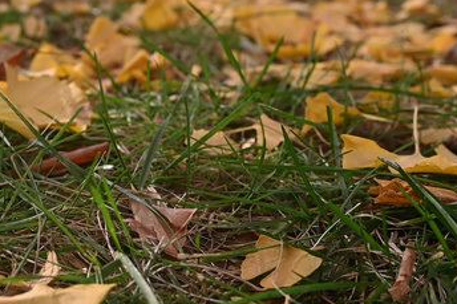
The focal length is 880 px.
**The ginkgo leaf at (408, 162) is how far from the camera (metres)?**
0.437 m

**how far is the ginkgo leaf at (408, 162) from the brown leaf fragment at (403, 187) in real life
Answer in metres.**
0.034 m

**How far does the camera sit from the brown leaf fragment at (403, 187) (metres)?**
0.407 m

